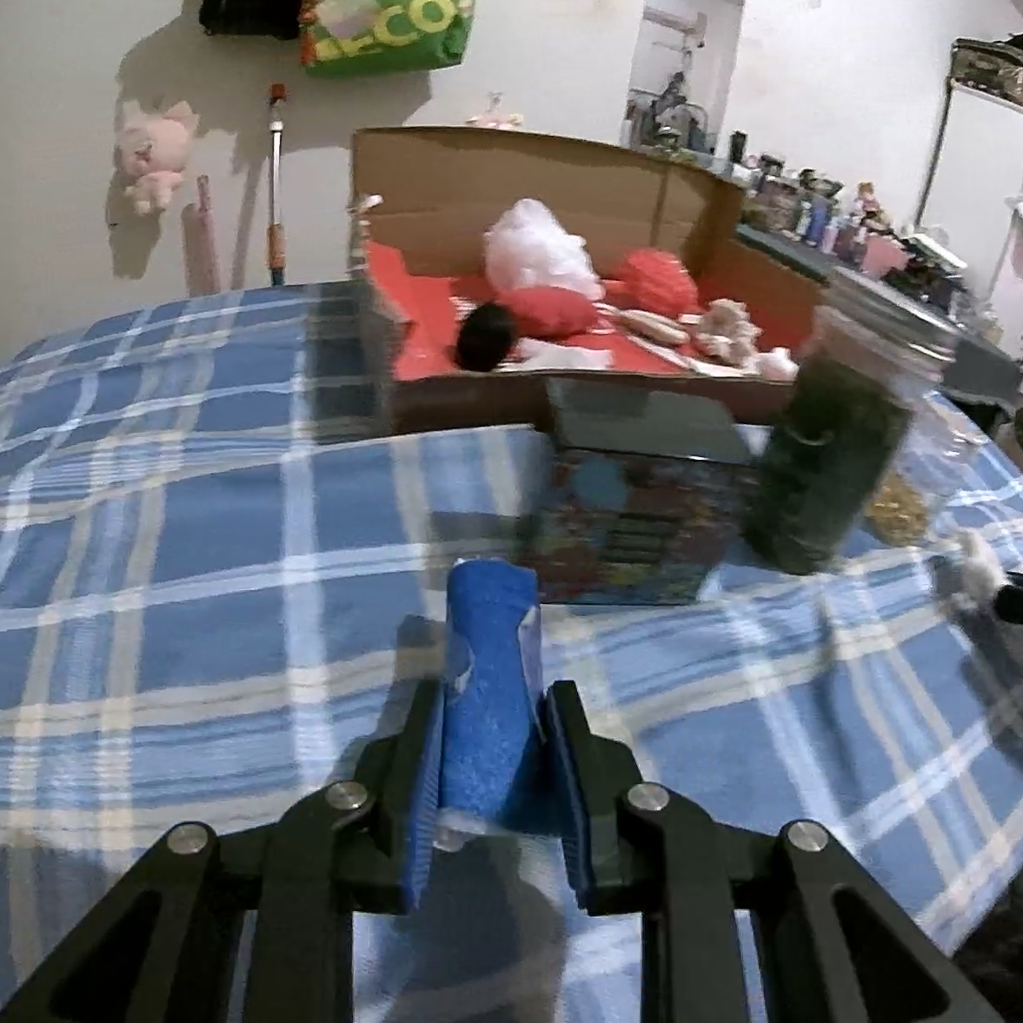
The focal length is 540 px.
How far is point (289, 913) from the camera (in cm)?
5.3
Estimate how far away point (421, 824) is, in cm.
7.8
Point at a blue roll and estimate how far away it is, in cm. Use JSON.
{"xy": [491, 756], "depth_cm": 10.7}
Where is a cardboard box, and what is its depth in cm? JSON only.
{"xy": [655, 478], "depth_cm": 14.8}
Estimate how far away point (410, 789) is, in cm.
8.0
